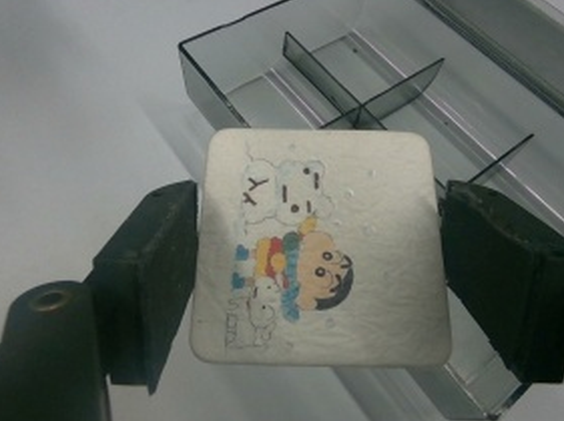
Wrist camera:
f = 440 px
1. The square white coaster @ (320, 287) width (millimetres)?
About 49 millimetres across.
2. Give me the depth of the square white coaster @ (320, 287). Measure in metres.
Somewhere near 0.086 metres.
